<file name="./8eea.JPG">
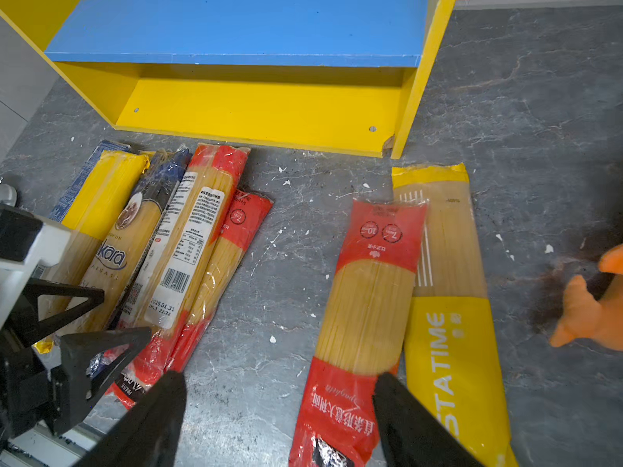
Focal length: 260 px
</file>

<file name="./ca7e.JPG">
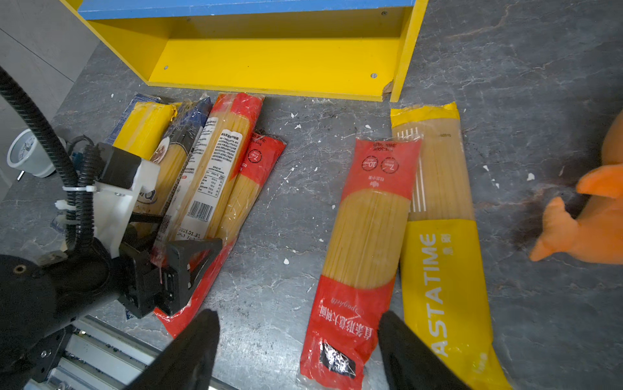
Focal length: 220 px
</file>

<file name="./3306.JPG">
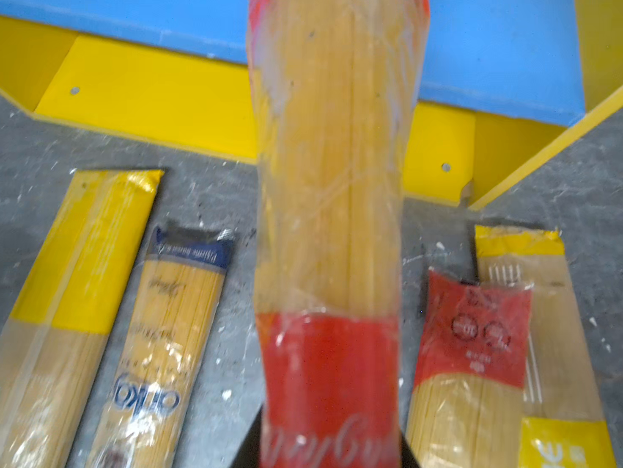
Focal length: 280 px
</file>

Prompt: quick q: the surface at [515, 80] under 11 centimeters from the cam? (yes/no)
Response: No

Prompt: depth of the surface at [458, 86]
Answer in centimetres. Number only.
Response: 17.4

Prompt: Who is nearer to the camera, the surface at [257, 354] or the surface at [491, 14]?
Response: surface at [491, 14]

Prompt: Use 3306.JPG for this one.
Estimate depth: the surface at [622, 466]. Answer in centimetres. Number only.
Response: 23.7

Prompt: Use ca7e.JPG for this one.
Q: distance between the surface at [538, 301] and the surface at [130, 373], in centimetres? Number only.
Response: 50.7

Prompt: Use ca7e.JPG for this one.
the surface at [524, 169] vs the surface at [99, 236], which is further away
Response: surface at [524, 169]

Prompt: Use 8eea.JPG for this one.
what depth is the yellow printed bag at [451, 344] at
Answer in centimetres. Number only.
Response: 27.0

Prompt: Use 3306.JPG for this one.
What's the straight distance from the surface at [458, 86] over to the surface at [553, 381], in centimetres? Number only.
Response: 23.8

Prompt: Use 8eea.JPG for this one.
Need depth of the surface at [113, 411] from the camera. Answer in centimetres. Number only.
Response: 29.1

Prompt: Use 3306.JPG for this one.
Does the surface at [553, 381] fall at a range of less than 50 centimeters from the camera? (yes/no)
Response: Yes

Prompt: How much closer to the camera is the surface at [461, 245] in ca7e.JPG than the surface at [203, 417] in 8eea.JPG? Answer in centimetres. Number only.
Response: 5.1

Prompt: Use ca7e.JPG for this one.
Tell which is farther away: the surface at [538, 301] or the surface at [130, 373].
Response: surface at [130, 373]

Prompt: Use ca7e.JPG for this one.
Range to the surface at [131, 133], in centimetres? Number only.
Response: 35.9

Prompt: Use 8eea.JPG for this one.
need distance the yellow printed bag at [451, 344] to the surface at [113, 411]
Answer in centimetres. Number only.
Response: 38.9

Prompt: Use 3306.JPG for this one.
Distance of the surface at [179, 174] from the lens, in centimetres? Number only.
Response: 31.6

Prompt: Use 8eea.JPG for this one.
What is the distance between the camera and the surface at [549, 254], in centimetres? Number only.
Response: 32.6

